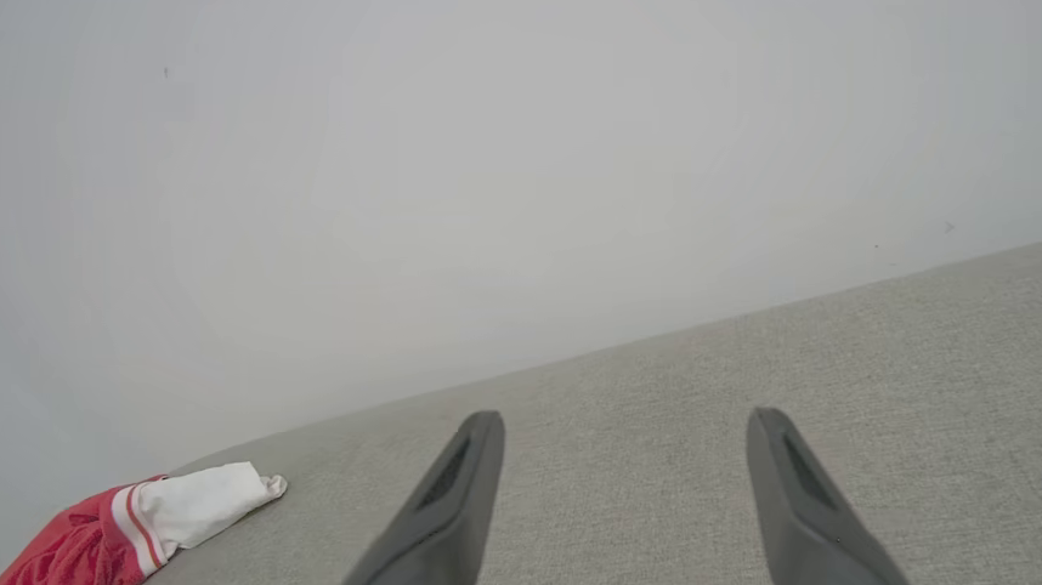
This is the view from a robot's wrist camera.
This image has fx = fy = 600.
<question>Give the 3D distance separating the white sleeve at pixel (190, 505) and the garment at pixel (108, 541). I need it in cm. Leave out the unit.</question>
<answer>5.8</answer>
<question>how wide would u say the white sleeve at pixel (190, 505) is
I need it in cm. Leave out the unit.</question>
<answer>4.9</answer>
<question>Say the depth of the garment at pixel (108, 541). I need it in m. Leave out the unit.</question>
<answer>0.427</answer>
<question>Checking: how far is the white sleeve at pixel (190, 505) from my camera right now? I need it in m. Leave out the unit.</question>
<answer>0.442</answer>
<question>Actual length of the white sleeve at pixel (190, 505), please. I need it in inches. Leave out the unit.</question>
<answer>3.3</answer>
